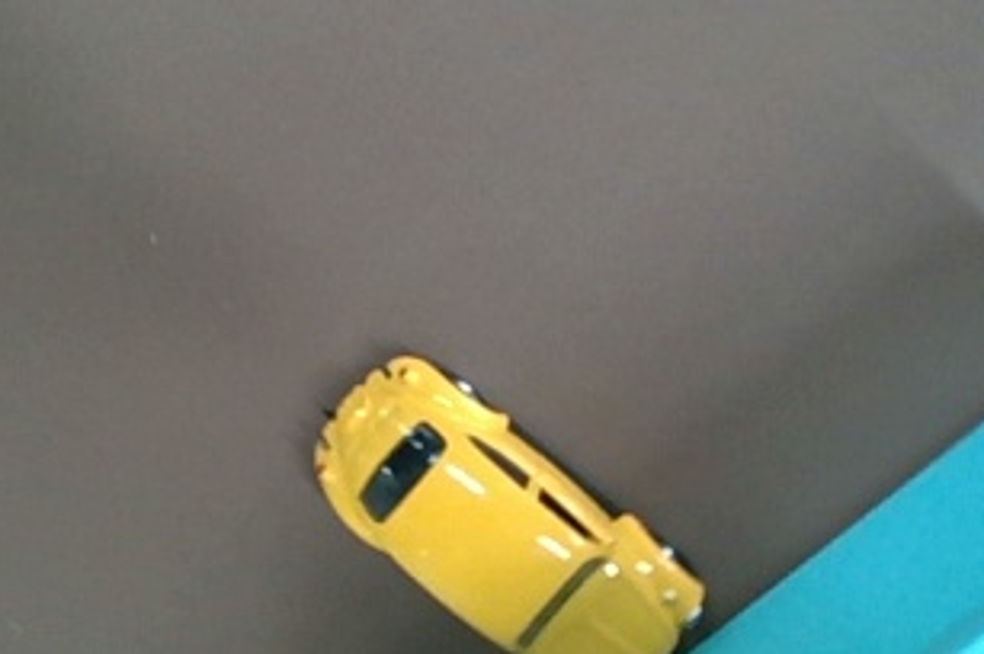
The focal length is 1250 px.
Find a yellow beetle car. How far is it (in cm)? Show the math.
Pixel: (427, 472)
Endpoints: (443, 603), (557, 467)
Span in pixels = √((557 - 443)² + (603 - 467)²) = 177 px
Actual span ≈ 4.4 cm
Depth = focal length · actual span / span in pixels = 1250 · 4.4 / 177 = 31.1 cm
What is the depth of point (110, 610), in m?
0.335
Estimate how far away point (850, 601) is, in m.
0.293
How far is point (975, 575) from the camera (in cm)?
26.2
